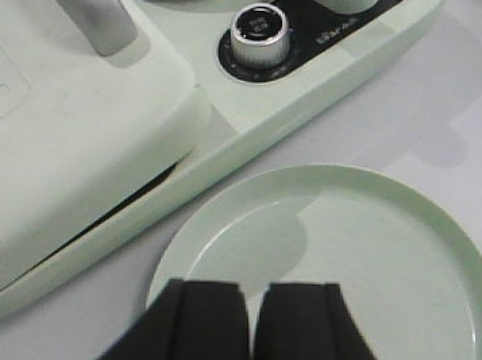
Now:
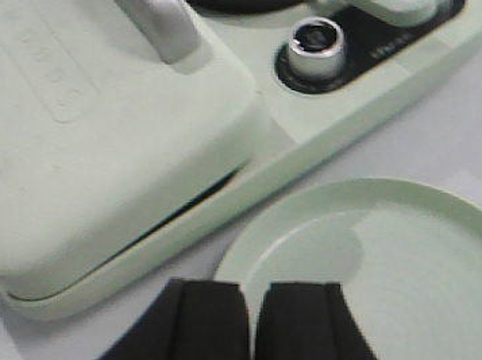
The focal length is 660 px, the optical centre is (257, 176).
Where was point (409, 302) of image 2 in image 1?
[354, 291]
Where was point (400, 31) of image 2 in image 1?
[345, 17]
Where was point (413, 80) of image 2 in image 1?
[358, 66]
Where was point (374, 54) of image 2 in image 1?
[319, 39]
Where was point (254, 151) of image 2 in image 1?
[194, 143]
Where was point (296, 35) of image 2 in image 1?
[239, 22]
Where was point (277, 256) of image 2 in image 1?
[221, 246]
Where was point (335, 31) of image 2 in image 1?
[279, 18]
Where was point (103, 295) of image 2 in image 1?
[44, 293]
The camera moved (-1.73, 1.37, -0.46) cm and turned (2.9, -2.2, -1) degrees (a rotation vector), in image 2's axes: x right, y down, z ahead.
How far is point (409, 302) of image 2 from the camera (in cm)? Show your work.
In image 1: (354, 291)
Lens distortion: small
Without the rotation = (354, 291) rotated by (-2.9, 2.2, 1) degrees = (379, 329)
Shift in x = 379 - 409 = -30 px
Pixels from centre = 379 - 257 = 122 px
Depth = (focal length * move right - pixels from centre * move ahead) / shift = (660 * (-1.73) - 122 * (-0.46)) / (-30) = (-1141.8 - (-56.12)) / (-30) = -1085.68 / (-30) = 36.2 cm
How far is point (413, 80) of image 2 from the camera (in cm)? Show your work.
In image 1: (358, 66)
Lens distortion: small
Without the rotation = (358, 66) rotated by (-2.9, 2.2, 1) degrees = (385, 101)
Shift in x = 385 - 413 = -28 px
Pixels from centre = 385 - 257 = 128 px
Depth = (focal length * move right - pixels from centre * move ahead) / shift = (660 * (-1.73) - 128 * (-0.46)) / (-28) = (-1141.8 - (-58.88)) / (-28) = -1082.92 / (-28) = 38.7 cm
